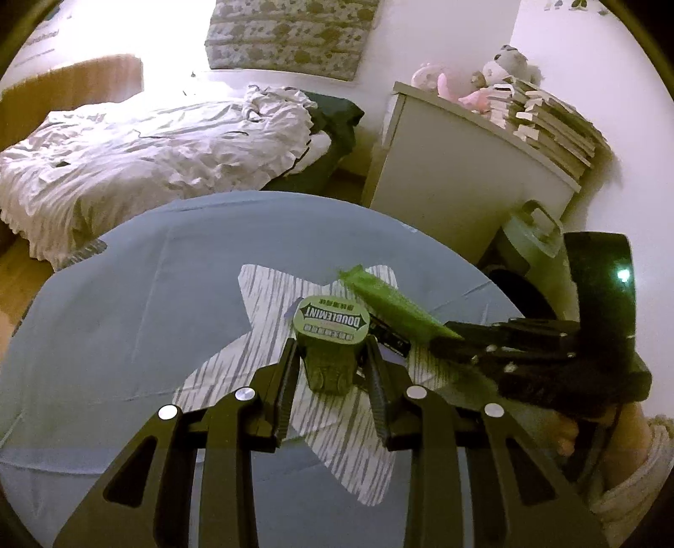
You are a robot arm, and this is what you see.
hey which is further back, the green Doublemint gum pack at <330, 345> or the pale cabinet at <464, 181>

The pale cabinet

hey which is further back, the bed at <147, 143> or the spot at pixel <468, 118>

The bed at <147, 143>

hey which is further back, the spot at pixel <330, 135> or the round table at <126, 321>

The spot at pixel <330, 135>

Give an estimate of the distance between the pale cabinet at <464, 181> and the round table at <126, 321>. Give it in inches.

28.2 inches

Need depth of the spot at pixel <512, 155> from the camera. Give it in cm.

48.6 centimetres

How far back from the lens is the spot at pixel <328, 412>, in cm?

15.3 centimetres

